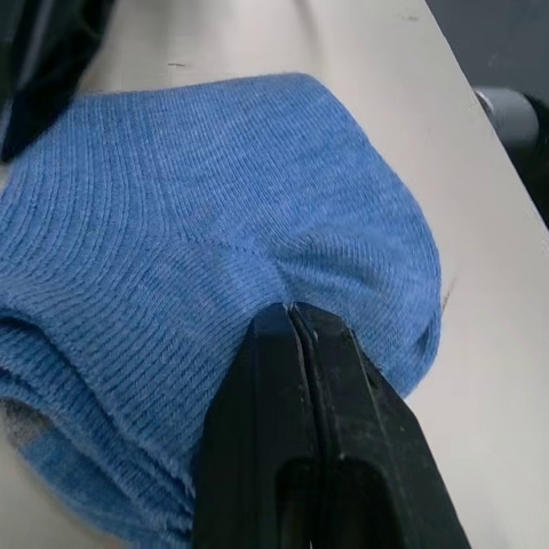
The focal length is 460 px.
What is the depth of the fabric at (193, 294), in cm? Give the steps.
True size ~ 11.8 cm
Edges: (28, 461), (359, 129)
Apparent size = sqrt((359 - 28)**2 + (461 - 129)**2) = 469 px
Distance = focal length * true size / apparent size = 460 * 11.8 / 469 = 11.6 cm
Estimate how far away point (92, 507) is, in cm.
8.0
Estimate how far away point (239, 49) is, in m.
0.168
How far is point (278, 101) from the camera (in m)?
0.133
